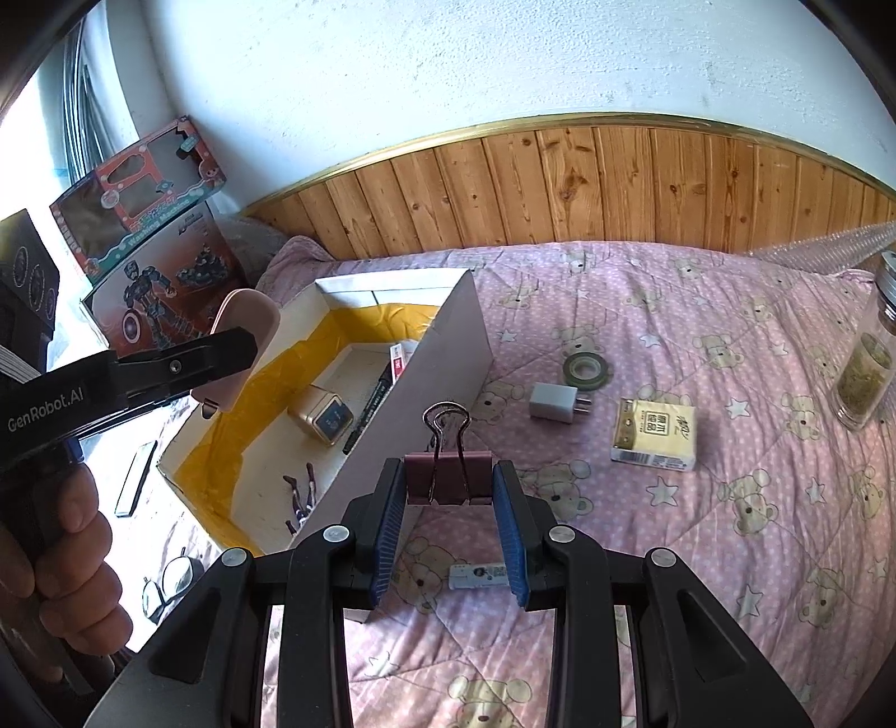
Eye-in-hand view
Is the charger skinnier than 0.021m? no
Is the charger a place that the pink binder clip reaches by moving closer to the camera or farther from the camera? farther
